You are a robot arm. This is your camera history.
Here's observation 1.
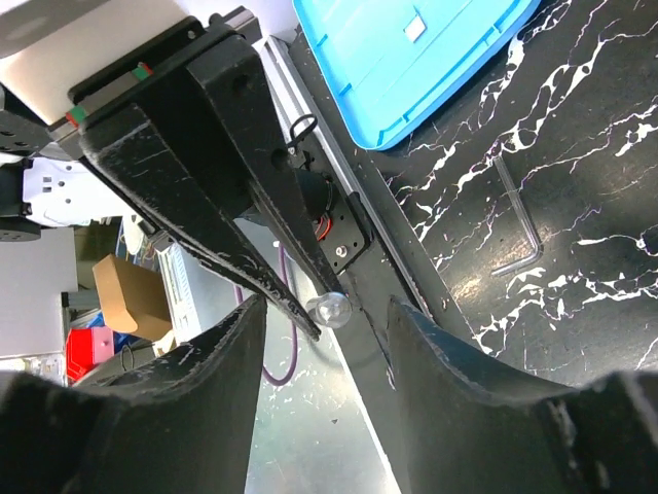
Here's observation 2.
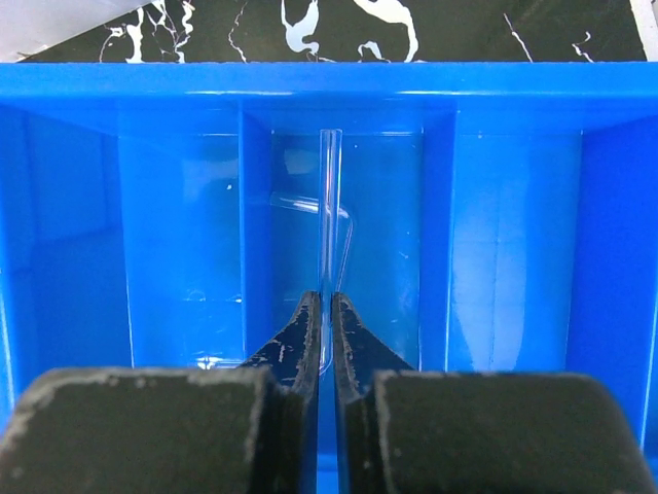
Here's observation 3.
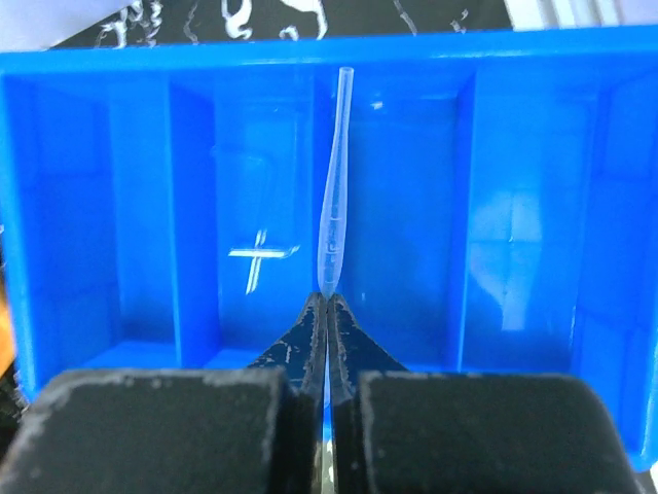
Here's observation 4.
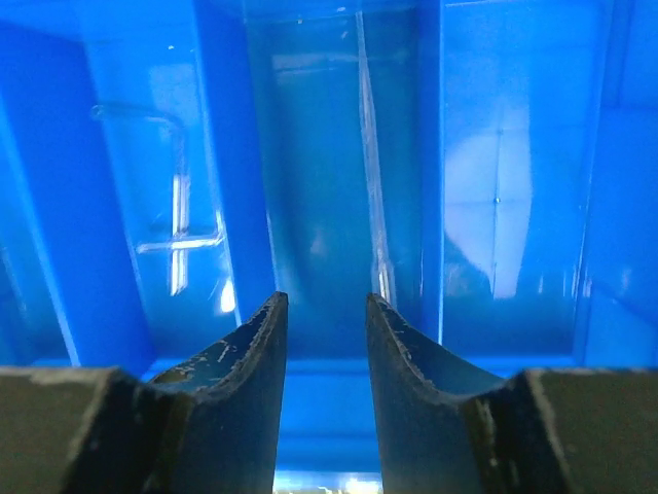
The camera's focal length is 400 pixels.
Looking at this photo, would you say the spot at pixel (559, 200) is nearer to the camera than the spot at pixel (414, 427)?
No.
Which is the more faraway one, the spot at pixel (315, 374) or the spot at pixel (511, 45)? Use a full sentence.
Depth comparison of the spot at pixel (315, 374) and the spot at pixel (511, 45): the farther is the spot at pixel (315, 374).
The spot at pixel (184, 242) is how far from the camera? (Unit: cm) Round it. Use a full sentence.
The camera is separated from the spot at pixel (184, 242) by 22 cm.
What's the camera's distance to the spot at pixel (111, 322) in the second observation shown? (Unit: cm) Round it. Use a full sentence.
In camera coordinates, the spot at pixel (111, 322) in the second observation shown has a depth of 21 cm.
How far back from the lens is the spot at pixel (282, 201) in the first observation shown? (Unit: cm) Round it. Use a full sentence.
The depth at the spot at pixel (282, 201) in the first observation shown is 16 cm.
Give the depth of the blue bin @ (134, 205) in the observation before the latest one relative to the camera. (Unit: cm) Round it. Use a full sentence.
The blue bin @ (134, 205) in the observation before the latest one lies at roughly 29 cm from the camera.
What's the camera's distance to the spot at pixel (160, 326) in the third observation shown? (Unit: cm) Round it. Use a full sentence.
From the lens, the spot at pixel (160, 326) in the third observation shown is about 31 cm away.
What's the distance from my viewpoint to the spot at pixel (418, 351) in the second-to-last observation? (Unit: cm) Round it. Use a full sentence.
The spot at pixel (418, 351) in the second-to-last observation appears at a camera distance of 28 cm.
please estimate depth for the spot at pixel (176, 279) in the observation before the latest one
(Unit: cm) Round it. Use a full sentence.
Measured from the camera, the spot at pixel (176, 279) in the observation before the latest one is 24 cm away.
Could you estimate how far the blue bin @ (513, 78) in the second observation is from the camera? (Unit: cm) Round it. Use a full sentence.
The blue bin @ (513, 78) in the second observation has a depth from the camera of 13 cm.
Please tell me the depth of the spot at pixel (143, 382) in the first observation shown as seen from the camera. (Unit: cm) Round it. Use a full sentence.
The spot at pixel (143, 382) in the first observation shown is at a depth of 7 cm.
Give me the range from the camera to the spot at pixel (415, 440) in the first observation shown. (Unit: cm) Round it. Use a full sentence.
The camera sees the spot at pixel (415, 440) in the first observation shown at a depth of 10 cm.
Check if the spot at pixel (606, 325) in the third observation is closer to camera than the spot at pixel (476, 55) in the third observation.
No.
